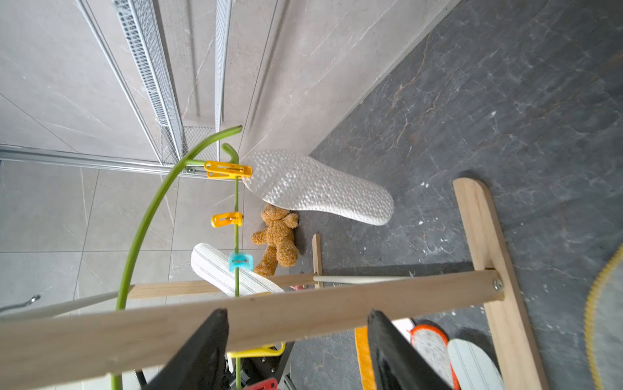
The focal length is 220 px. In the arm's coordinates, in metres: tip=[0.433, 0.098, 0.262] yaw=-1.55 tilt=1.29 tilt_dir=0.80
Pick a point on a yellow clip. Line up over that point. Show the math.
Yellow clip: pixel (219, 169)
Spot straight below the gripper: (575, 296)
Offset right in the image ≈ -0.167 m
Offset up in the image ≈ 0.125 m
Image right, in the arm's axes = (cos(yaw), sin(yaw)) = (cos(-1.55), sin(-1.55)) = (0.021, -1.000)
Image up, in the arm's axes = (-sin(yaw), cos(yaw)) = (1.000, 0.021)
Move = offset right × image right + offset up × image up = -0.167 × (0.021, -1.000) + 0.125 × (1.000, 0.021) = (0.121, 0.170) m
Target = tip + move = (0.433, 0.098) + (0.121, 0.170) = (0.554, 0.268) m
Length of the move = √(0.121² + 0.170²) = 0.209 m
Lined up before the move (within 0.02 m)? 0.209 ≥ 0.02, so no
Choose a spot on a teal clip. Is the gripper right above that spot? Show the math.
Teal clip: pixel (241, 259)
Spot straight below the gripper: (575, 296)
Offset right in the image ≈ -0.152 m
Offset up in the image ≈ 0.027 m
Image right, in the arm's axes = (cos(yaw), sin(yaw)) = (cos(-1.55), sin(-1.55)) = (0.021, -1.000)
Image up, in the arm's axes = (-sin(yaw), cos(yaw)) = (1.000, 0.021)
Move = offset right × image right + offset up × image up = -0.152 × (0.021, -1.000) + 0.027 × (1.000, 0.021) = (0.024, 0.153) m
Target = tip + move = (0.433, 0.098) + (0.024, 0.153) = (0.457, 0.251) m
Length of the move = √(0.024² + 0.153²) = 0.155 m
Lined up (within 0.02 m)? 0.155 ≥ 0.02, so no
